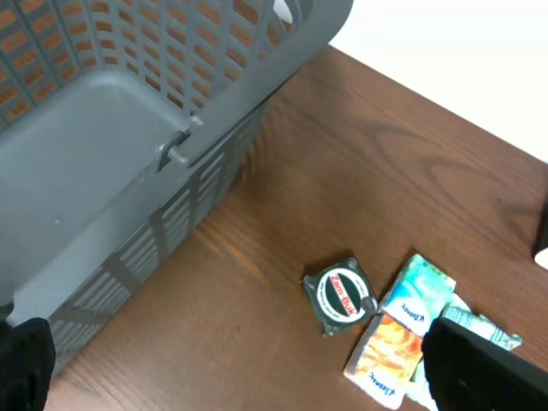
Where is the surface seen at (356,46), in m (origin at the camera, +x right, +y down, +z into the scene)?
(0.114, -0.224, 0.553)

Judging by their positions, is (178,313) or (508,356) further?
(178,313)

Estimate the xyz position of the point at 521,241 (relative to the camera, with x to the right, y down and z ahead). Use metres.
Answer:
(0.301, 0.044, 0.499)

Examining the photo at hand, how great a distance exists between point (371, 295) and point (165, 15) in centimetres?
34.2

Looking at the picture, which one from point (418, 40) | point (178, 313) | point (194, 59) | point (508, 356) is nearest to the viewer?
point (508, 356)

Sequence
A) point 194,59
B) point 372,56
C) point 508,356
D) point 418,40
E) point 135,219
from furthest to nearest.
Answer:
1. point 372,56
2. point 418,40
3. point 194,59
4. point 135,219
5. point 508,356

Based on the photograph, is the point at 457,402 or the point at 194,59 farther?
the point at 194,59

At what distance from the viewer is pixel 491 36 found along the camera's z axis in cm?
45.8

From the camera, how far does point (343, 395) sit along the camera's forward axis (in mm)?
394

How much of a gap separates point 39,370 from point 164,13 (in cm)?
33.1

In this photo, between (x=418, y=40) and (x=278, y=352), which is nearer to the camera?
(x=278, y=352)

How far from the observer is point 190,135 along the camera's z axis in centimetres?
15.8

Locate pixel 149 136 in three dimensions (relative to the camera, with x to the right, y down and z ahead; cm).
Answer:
(-14.7, -8.1, 44.0)

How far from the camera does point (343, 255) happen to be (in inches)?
17.72

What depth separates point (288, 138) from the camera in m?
0.497

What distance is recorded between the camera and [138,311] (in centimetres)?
38.7

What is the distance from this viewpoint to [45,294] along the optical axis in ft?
0.430

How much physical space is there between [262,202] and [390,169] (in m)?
0.173

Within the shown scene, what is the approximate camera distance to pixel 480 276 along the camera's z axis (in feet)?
1.544

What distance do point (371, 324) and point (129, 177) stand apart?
0.306m

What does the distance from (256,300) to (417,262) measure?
180mm

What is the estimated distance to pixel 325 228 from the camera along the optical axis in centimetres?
45.9

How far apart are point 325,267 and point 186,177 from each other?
0.310 meters
